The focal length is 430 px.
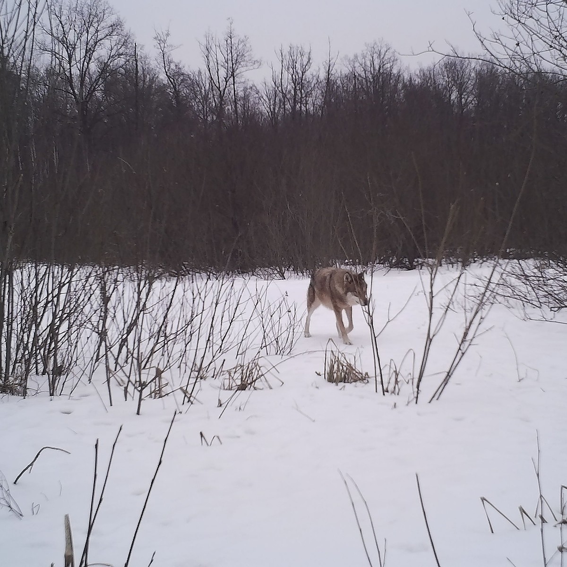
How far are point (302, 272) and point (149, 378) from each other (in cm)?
1219

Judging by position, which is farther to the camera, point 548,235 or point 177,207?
point 177,207

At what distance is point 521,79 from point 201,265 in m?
12.6

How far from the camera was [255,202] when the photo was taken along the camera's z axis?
18.5m

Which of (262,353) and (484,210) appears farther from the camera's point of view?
(484,210)

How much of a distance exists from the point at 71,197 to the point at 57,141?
778mm

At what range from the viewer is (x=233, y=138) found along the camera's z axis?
1908cm

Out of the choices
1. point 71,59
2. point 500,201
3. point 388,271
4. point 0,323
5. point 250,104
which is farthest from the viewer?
point 250,104

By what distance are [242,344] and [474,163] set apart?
592 inches

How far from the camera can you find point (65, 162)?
4.94 meters

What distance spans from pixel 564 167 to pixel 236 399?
6.71m

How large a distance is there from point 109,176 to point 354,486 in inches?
182

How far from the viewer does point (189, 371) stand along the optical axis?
18.1 ft

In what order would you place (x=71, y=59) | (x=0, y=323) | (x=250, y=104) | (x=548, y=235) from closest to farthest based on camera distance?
(x=0, y=323) → (x=71, y=59) → (x=548, y=235) → (x=250, y=104)

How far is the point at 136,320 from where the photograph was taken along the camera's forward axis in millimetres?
4039

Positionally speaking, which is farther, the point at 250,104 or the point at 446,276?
the point at 250,104

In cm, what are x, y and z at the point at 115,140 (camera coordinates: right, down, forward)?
(-748, -638, 1930)

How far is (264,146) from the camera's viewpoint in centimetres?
1928

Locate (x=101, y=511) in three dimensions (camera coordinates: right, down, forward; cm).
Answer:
(-97, 122, 232)

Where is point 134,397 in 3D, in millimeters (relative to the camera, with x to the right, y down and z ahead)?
(-1483, 1139, 4312)

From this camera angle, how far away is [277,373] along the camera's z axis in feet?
16.9

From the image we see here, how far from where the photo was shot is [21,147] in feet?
15.2

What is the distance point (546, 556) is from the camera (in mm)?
1904
